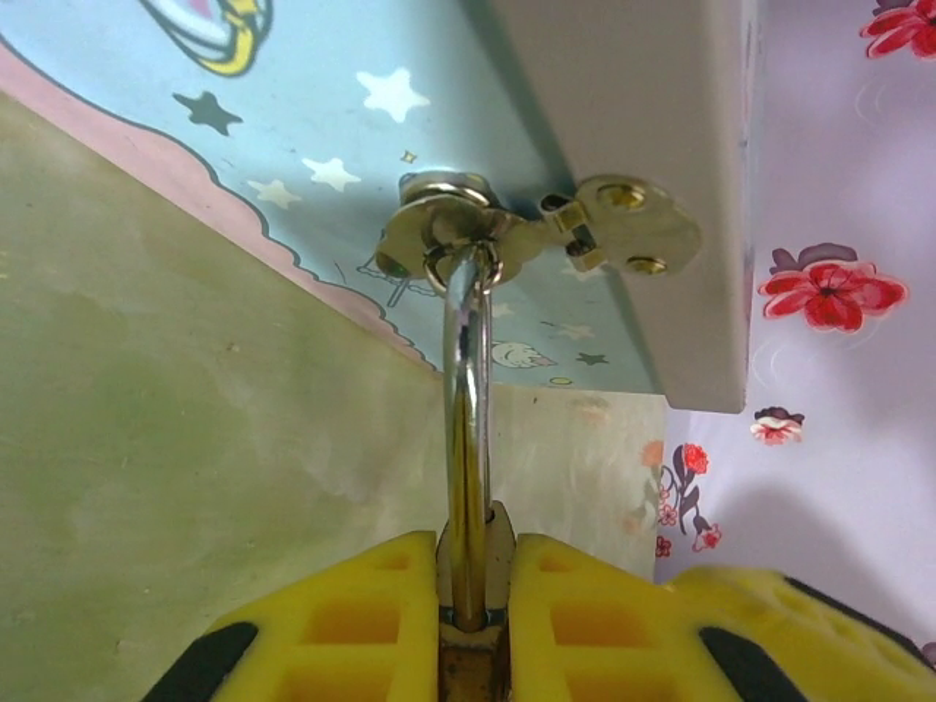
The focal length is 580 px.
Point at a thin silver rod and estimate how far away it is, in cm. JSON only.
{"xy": [465, 344], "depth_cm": 6.4}
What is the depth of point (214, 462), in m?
0.093
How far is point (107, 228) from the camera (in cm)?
7.6
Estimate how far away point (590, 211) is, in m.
0.063
